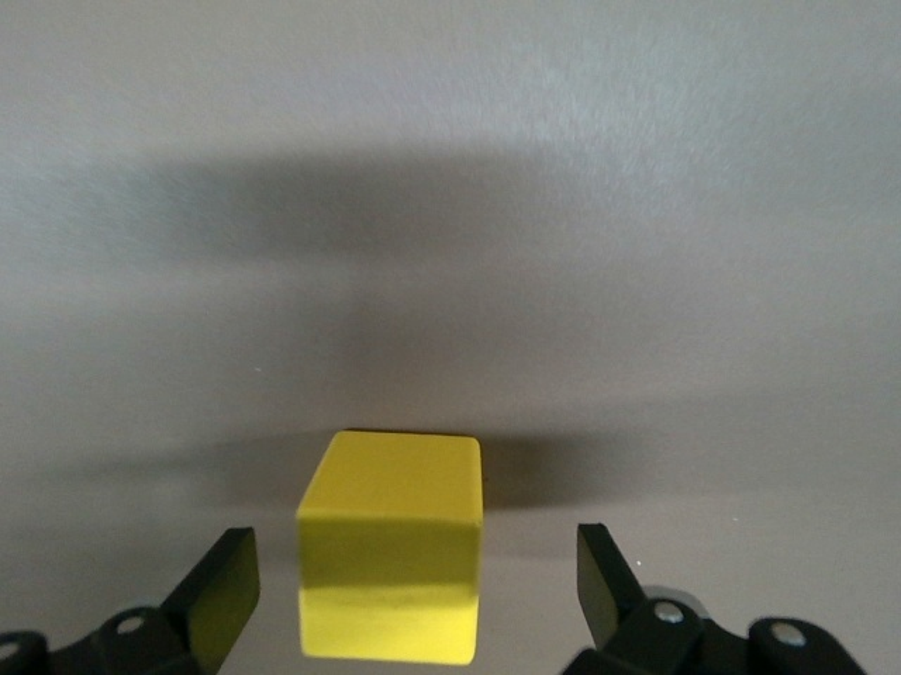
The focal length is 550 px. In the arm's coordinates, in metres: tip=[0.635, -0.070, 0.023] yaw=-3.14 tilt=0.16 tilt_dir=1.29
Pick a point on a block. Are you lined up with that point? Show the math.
Block: at (393, 561)
Where the gripper would land: (418, 537)
Gap right in the image ≈ -0.005 m
Gap up in the image ≈ 0.003 m
Image right, in the arm's axes = (cos(yaw), sin(yaw)) = (cos(-3.14), sin(-3.14)) = (-1.000, -0.002)
Image up, in the arm's axes = (-sin(yaw), cos(yaw)) = (0.002, -1.000)
Move = gap right * image right + gap up * image up = -0.005 * (-1.000, -0.002) + 0.003 * (0.002, -1.000) = (0.005, -0.003) m
Target = tip + move = (0.635, -0.070) + (0.005, -0.003) = (0.640, -0.073) m
Length of the move = sqrt(0.005^2 + (-0.003)^2) = 0.006 m
Lined up (within 0.02 m)? 0.006 < 0.02, so yes
